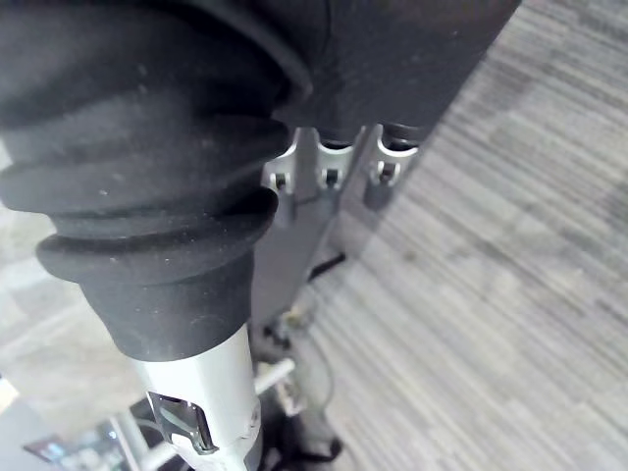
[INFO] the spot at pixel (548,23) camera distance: 43.3 cm.
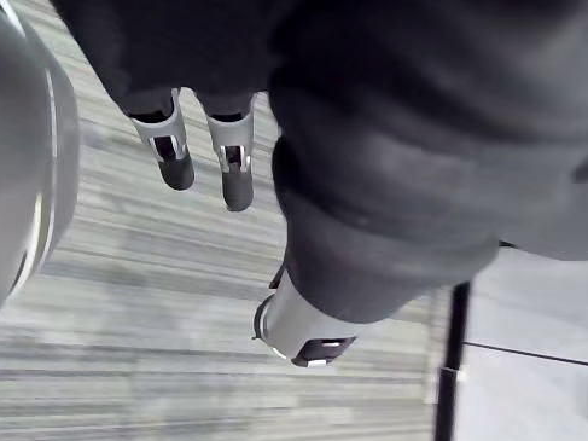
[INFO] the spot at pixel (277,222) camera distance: 67.6 cm.
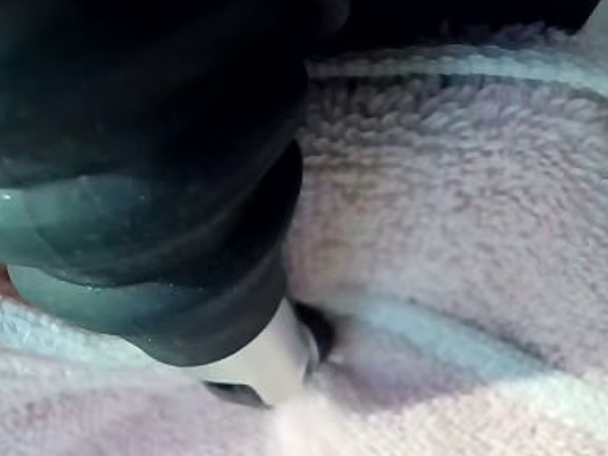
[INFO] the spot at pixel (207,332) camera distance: 7.1 cm.
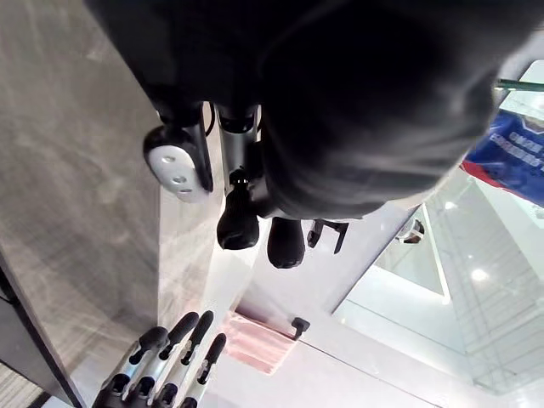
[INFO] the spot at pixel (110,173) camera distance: 12.7 cm.
